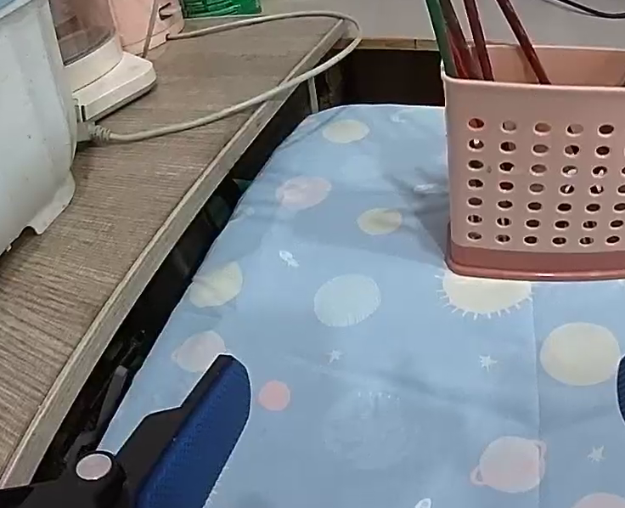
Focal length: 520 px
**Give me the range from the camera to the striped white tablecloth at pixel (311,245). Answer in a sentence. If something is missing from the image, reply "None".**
None

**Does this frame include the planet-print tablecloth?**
Yes.

